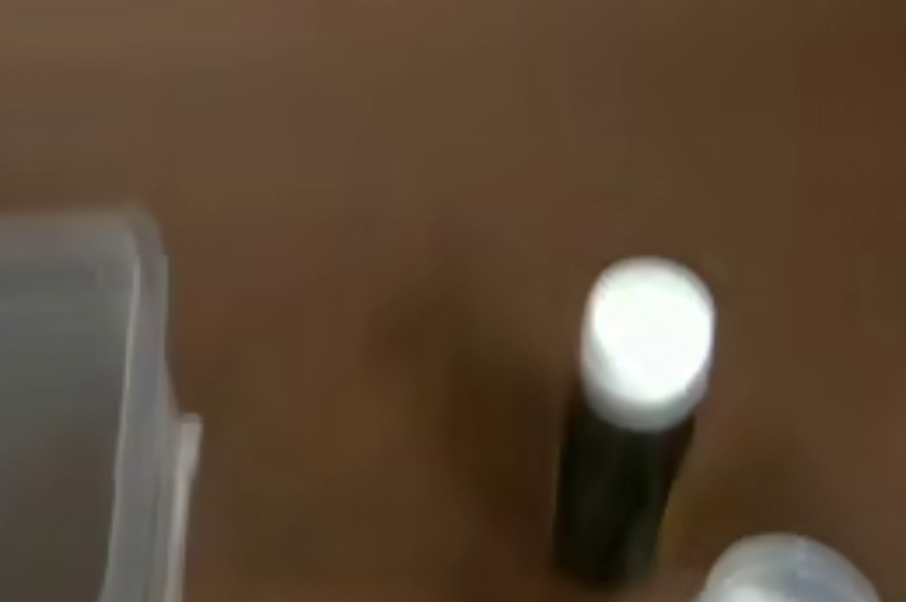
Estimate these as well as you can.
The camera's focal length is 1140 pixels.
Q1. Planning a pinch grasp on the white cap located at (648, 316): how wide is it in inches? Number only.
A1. 1.2

